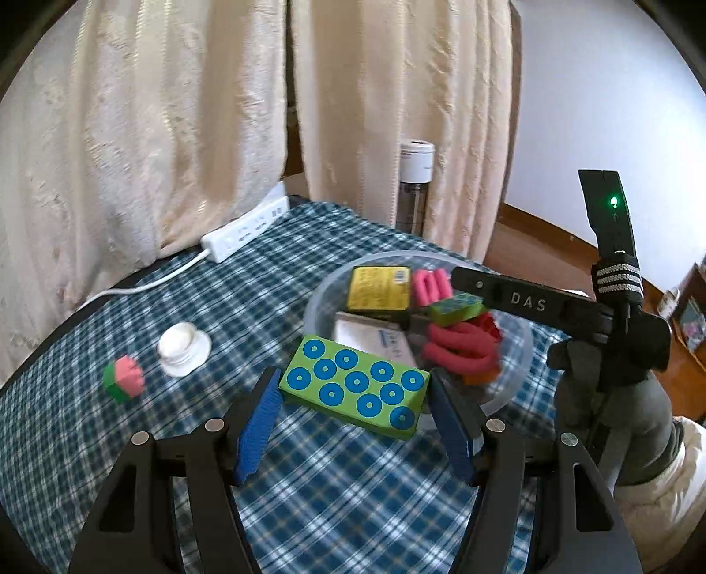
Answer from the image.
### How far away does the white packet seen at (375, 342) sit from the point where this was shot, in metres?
0.217m.

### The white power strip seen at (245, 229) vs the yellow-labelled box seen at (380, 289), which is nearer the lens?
The yellow-labelled box.

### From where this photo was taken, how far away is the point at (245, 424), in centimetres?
7.6cm.

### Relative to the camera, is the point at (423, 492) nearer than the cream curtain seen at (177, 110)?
Yes.

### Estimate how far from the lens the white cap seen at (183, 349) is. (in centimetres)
23.5cm.

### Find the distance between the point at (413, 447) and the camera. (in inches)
7.3in.

